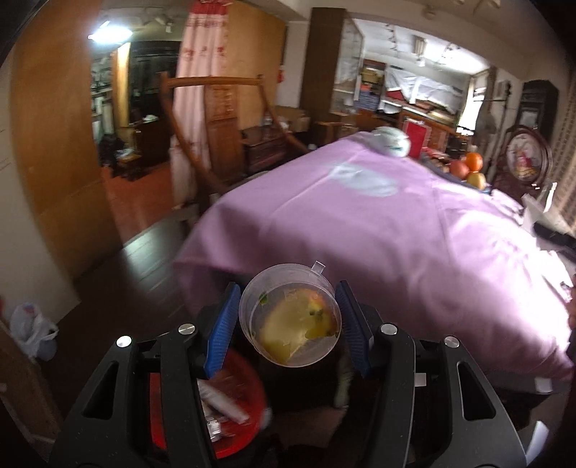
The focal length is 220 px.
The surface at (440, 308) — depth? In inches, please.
~7.4 inches

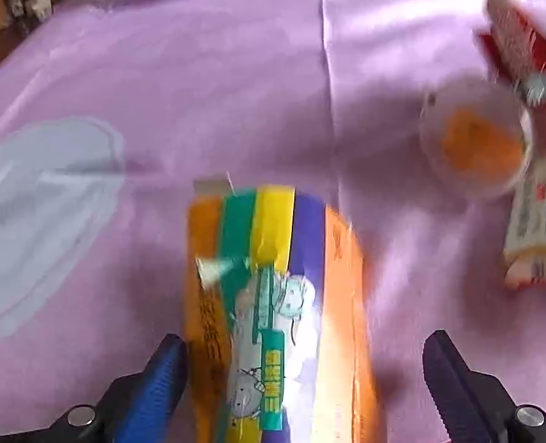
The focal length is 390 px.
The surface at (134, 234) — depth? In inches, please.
~6.1 inches

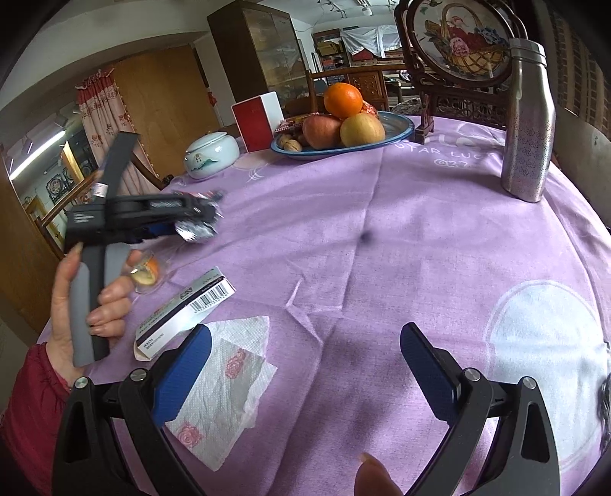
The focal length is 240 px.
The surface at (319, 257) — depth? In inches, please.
~8.2 inches

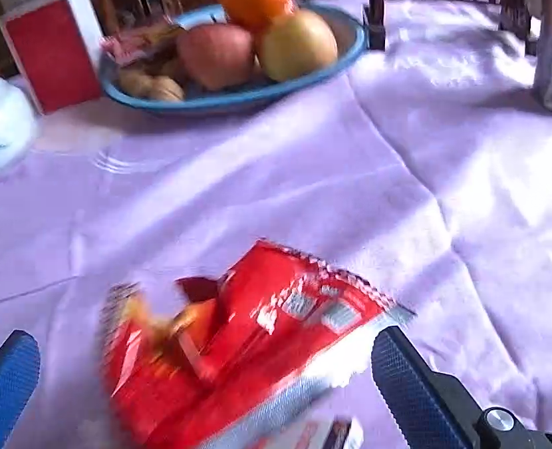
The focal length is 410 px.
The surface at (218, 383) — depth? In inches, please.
~4.5 inches

